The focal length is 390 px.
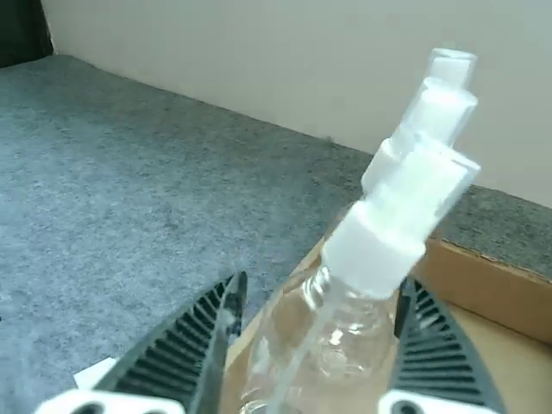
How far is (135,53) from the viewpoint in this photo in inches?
19.51

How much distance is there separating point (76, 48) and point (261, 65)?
1.044 feet

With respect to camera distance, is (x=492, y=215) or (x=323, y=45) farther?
(x=323, y=45)

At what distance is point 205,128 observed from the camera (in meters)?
0.41

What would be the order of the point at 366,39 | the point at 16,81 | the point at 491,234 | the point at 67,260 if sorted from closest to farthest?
1. the point at 67,260
2. the point at 491,234
3. the point at 366,39
4. the point at 16,81

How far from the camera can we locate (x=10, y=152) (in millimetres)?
357

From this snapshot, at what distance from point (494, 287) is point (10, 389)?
253mm

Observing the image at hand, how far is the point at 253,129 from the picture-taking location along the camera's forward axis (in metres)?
0.42

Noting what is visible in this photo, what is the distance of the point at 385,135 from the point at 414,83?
5.6 cm

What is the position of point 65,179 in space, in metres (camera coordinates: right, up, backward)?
(-0.184, 0.023, -0.327)

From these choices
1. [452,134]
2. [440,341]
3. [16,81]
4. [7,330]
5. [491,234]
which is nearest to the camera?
[440,341]

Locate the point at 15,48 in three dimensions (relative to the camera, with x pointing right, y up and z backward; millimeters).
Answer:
(-374, 220, -535)

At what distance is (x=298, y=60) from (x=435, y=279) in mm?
253

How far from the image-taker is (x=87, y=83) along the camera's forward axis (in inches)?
19.56

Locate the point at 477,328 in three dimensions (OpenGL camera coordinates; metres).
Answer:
(0.109, -0.069, -0.223)

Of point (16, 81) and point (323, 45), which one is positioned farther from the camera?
point (16, 81)

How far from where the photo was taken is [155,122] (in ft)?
1.38

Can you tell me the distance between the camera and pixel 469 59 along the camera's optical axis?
153mm

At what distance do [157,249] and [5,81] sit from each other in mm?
400

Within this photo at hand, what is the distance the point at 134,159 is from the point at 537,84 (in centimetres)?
33.7

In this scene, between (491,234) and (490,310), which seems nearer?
(490,310)

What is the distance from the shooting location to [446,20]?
0.30 m

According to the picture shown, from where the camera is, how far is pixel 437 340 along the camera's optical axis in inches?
3.63
